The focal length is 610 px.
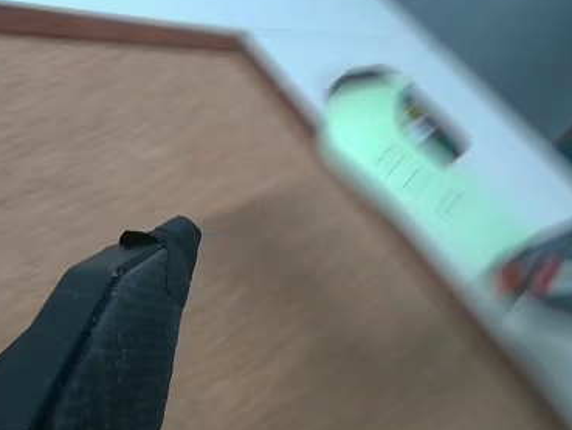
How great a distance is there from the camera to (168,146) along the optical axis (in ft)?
0.82

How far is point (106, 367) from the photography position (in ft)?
0.23

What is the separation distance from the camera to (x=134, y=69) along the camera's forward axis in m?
0.28

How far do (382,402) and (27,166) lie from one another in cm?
14.2

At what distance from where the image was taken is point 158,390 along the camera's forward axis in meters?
0.09

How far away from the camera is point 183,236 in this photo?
0.10 m

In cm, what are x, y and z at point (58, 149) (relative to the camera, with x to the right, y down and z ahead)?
(-7.8, -2.3, 21.7)

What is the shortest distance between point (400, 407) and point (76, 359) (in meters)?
0.17

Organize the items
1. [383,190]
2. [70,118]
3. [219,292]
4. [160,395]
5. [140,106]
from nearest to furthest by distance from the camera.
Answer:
[160,395] → [219,292] → [70,118] → [140,106] → [383,190]

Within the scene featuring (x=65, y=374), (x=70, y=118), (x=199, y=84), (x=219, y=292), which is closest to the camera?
(x=65, y=374)

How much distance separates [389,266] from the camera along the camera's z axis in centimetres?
27.7

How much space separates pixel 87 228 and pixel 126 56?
0.371 ft

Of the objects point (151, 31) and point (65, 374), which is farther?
point (151, 31)

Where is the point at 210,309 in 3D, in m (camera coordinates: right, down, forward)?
(-0.024, 0.030, 0.202)

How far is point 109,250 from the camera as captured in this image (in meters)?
0.09

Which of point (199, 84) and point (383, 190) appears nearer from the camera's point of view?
point (199, 84)

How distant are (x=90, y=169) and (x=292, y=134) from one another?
12.2 cm

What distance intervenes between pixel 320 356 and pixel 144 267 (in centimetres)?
13.7

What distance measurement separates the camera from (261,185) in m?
0.27

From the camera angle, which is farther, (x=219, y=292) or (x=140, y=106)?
(x=140, y=106)

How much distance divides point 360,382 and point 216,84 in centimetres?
16.8

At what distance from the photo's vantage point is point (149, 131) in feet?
0.82

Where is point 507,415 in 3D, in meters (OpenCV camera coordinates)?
(0.092, 0.083, 0.246)
